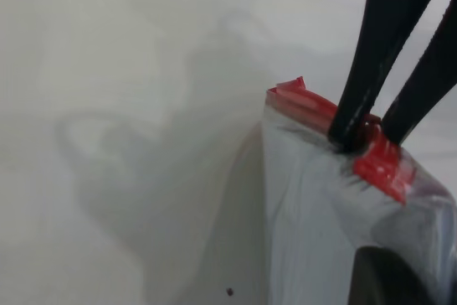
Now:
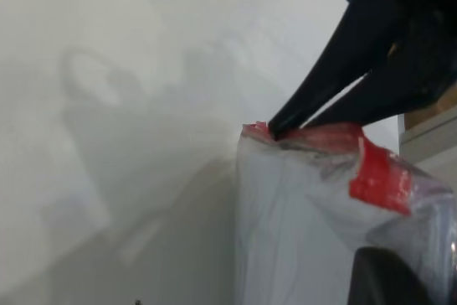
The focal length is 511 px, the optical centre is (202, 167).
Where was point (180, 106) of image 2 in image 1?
[216, 89]
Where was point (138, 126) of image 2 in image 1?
[180, 122]
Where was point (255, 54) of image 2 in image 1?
[278, 6]
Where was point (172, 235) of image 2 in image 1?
[244, 217]
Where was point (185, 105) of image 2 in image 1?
[220, 86]
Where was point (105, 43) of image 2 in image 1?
[125, 55]
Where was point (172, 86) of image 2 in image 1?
[202, 72]
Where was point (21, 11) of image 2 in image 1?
[39, 55]
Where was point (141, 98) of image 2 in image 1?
[175, 95]
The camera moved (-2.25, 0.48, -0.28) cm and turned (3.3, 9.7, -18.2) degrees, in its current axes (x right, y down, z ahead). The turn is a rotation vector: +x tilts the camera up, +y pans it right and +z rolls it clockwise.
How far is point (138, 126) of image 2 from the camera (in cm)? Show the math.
In image 1: (180, 122)
Lens distortion: small
Without the rotation = (180, 122) rotated by (-3.3, -9.7, 18.2) degrees = (104, 132)
Shift in x = 104 − 138 = -34 px
Pixels from centre = 104 − 202 = -98 px
Depth = (focal length × move right − pixels from centre × move ahead) ÷ shift = (511 × (-2.25) − (-98) × (-0.28)) ÷ (-34) = (-1149.75 − 27.44) ÷ (-34) = -1177.19 ÷ (-34) = 34.6 cm
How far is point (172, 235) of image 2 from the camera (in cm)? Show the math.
In image 1: (244, 217)
Lens distortion: small
Without the rotation = (244, 217) rotated by (-3.3, -9.7, 18.2) degrees = (136, 244)
Shift in x = 136 − 172 = -36 px
Pixels from centre = 136 − 202 = -66 px
Depth = (focal length × move right − pixels from centre × move ahead) ÷ shift = (511 × (-2.25) − (-66) × (-0.28)) ÷ (-36) = (-1149.75 − 18.48) ÷ (-36) = -1168.23 ÷ (-36) = 32.5 cm
